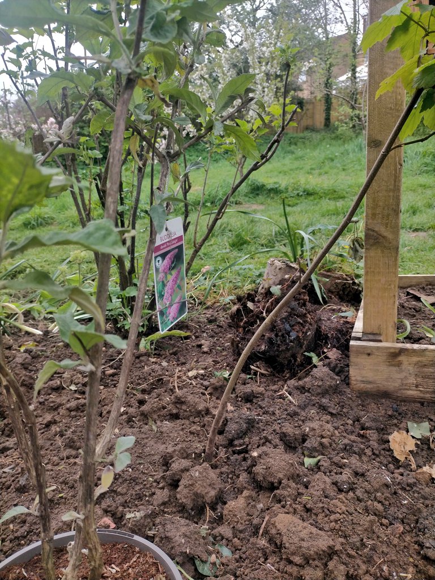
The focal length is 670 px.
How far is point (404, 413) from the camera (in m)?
0.979
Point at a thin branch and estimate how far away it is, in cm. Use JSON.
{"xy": [306, 277], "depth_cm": 76.6}
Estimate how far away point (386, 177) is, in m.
0.980
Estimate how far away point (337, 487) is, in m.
0.845
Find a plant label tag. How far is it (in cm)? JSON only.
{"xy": [170, 274], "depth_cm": 97.0}
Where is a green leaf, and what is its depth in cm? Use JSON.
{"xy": [82, 238], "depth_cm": 50.8}
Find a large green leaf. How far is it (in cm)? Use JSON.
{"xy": [61, 81], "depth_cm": 68.1}
